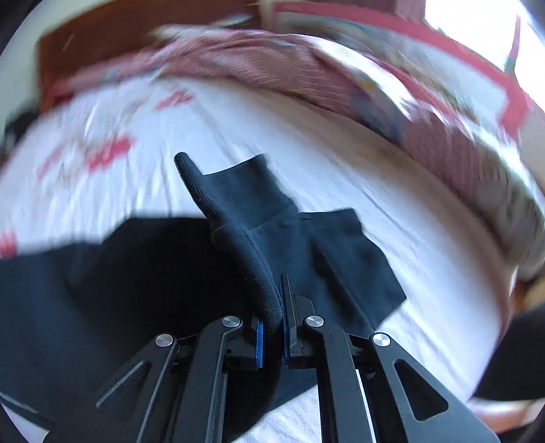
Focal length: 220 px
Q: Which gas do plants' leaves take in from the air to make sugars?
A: Carbon dioxide
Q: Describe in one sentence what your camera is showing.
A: A black gripper is at a piece of dark fabric that is bunched up on a bed with a white sheet with some red patterning, with a patterned cloth lying along the bed's far side.
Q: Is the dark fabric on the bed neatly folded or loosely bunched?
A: Loosely bunched
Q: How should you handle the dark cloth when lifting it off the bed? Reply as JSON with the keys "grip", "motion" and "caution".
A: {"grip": "pinch a raised fold firmly between the fingers", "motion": "lift slowly straight up so the cloth hangs free", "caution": "avoid pinching the white sheet underneath"}
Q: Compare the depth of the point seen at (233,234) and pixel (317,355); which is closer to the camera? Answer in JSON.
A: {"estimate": "pixel (317,355)"}
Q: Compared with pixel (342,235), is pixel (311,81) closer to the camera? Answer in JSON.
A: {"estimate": false}
